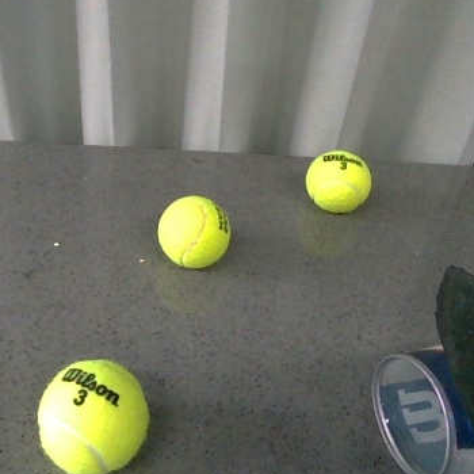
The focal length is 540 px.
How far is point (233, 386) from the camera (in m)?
0.401
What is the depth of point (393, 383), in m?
0.382
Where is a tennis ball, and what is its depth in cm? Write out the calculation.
Location: (95, 416)
Edges: (38, 419), (148, 419)
Apparent size = 148 - 38 = 110 px
Physical size ≈ 6.6 cm
Distance from the camera = focal length · physical size / apparent size = 540 · 6.6 / 110 = 32.4 cm
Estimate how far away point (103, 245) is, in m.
0.532
